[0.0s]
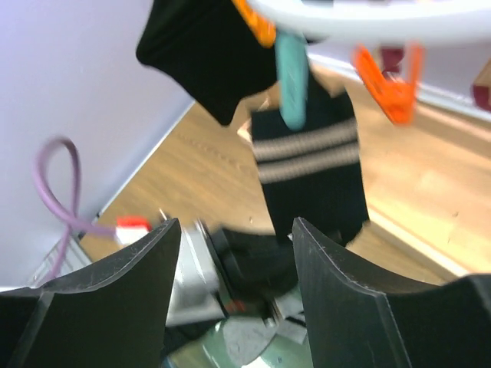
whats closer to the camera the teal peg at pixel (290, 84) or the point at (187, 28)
the teal peg at pixel (290, 84)
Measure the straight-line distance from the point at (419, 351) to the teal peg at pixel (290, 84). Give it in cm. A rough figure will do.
~17 cm
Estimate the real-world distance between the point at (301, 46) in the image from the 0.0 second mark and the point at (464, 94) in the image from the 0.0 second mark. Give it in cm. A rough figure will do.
~58 cm
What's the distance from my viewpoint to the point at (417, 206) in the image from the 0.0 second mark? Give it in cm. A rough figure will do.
~52 cm
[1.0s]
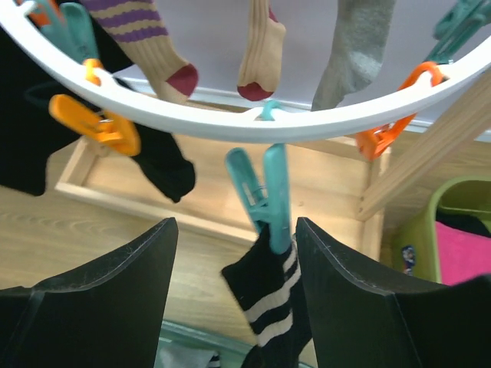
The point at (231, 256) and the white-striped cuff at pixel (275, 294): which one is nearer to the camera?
the white-striped cuff at pixel (275, 294)
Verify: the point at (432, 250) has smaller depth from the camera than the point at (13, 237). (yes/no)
yes
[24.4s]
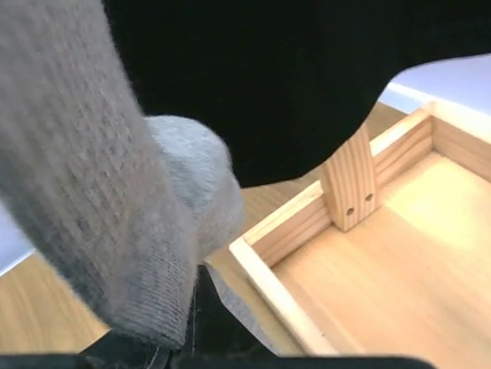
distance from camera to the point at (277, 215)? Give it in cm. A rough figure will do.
~42 cm
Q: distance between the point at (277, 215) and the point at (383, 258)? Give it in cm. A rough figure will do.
~10 cm
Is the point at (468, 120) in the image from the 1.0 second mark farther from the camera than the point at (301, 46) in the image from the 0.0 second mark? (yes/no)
yes
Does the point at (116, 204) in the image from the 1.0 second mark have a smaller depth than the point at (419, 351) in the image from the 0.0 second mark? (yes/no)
no
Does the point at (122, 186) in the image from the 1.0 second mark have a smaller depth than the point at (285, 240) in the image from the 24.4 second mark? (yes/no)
no
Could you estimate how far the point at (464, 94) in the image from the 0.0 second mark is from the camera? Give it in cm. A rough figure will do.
~59 cm
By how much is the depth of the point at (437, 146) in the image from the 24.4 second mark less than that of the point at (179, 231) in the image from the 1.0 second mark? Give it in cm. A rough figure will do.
8 cm
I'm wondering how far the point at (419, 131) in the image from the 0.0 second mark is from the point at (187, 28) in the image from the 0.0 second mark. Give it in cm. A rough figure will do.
~47 cm
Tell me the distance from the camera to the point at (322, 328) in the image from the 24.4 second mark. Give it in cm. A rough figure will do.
~39 cm
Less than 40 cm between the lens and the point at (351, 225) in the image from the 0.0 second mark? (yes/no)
yes
